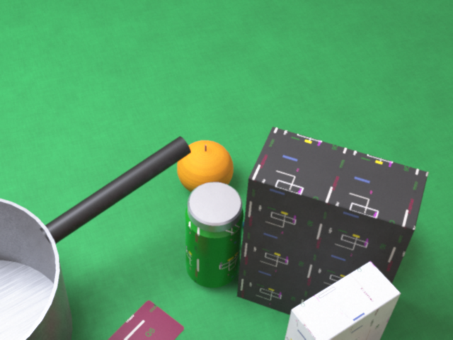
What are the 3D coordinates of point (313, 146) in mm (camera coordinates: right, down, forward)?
(81, -22, 629)

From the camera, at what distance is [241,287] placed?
2.432 feet

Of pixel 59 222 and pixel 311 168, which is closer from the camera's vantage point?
pixel 311 168

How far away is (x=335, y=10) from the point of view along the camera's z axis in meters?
1.113

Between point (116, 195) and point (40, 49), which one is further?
point (40, 49)

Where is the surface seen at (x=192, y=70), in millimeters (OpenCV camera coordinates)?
(-51, -147, 1004)

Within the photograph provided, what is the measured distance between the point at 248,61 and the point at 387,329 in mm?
462

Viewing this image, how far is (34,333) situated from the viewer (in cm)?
60.2

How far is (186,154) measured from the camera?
28.18 inches

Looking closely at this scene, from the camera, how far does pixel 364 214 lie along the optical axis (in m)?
0.581

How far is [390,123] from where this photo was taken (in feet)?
3.108

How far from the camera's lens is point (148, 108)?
948 millimetres

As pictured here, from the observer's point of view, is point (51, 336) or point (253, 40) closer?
point (51, 336)

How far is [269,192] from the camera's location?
0.606 metres

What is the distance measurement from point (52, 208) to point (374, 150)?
42.5 centimetres

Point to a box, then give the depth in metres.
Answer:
(322, 218), 0.605 metres

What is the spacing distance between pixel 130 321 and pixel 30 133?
0.318 meters

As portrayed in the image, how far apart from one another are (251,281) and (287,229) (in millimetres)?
113
